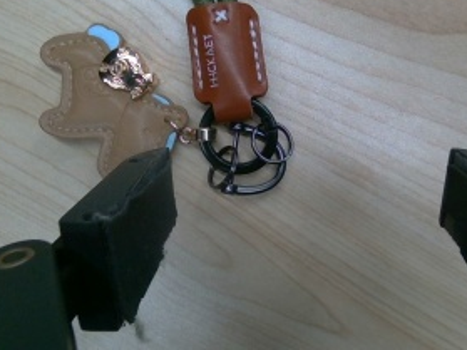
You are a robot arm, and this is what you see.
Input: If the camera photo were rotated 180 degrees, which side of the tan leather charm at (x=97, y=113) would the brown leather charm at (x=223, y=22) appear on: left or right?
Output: left
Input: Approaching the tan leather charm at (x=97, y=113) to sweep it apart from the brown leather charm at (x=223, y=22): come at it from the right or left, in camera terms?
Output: right
